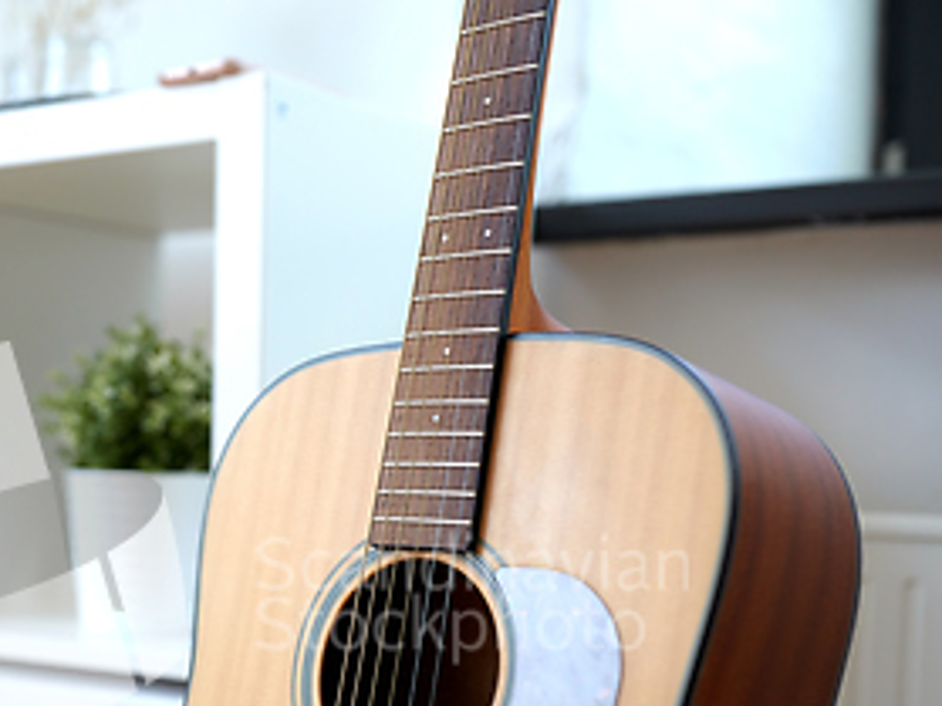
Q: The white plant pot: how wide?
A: approximately 0.10 meters
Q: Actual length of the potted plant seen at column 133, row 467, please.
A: approximately 0.20 meters
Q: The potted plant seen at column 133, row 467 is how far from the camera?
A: approximately 1.45 meters
